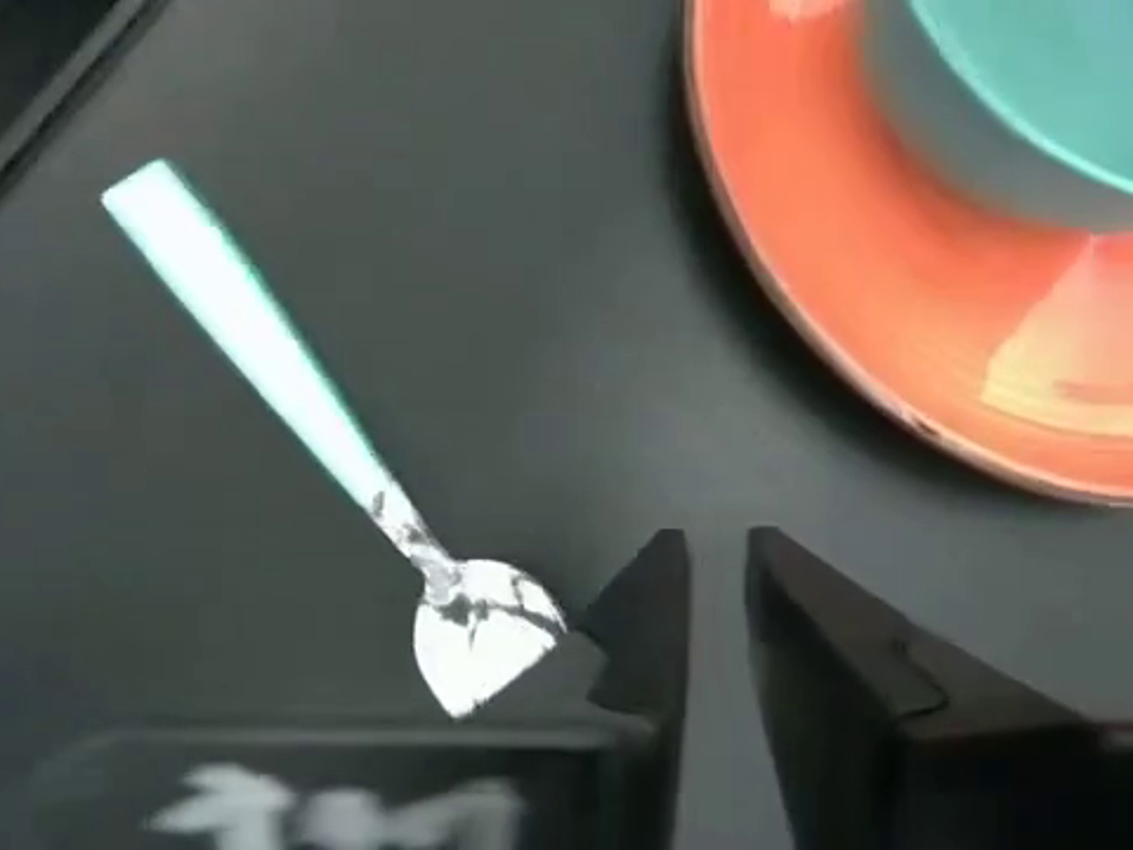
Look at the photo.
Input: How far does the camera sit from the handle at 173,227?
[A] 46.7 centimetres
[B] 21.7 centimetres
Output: B
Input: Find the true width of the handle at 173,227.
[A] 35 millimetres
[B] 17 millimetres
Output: B
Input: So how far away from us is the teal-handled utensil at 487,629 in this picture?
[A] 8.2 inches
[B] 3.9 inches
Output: A
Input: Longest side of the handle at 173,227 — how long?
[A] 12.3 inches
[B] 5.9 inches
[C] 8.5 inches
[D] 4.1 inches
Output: B
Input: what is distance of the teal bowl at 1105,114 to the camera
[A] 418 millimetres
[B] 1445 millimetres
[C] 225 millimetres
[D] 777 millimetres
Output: C
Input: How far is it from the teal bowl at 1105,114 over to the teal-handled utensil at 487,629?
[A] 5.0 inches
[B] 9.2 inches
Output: B
